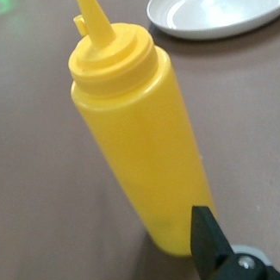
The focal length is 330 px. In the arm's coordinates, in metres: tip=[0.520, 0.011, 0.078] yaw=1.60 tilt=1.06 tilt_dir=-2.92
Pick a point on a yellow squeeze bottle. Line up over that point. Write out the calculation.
Yellow squeeze bottle: at (134, 115)
Spot straight below the gripper: (143, 276)
Error right in the image: about 0.036 m (measured parallel to the ground, though from here the point appears left of the landing spot)
Error up in the image: about 0.005 m
Image right, in the arm's axes = (cos(yaw), sin(yaw)) = (cos(1.60), sin(1.60)) = (-0.029, 1.000)
Image up, in the arm's axes = (-sin(yaw), cos(yaw)) = (-1.000, -0.029)
Move = error right * image right + error up * image up = 0.036 * (-0.029, 1.000) + 0.005 * (-1.000, -0.029) = (-0.006, 0.036) m
Goal = tip + move = (0.520, 0.011) + (-0.006, 0.036) = (0.514, 0.047) m
Length of the move = sqrt((-0.006)^2 + 0.036^2) = 0.036 m
Lined up already (within 0.02 m)? 0.036 >= 0.02, so no
